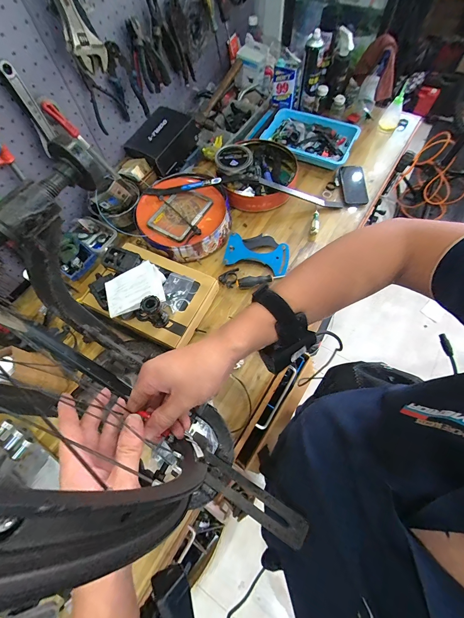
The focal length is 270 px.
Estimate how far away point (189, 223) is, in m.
0.824
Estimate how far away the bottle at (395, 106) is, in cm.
102.0
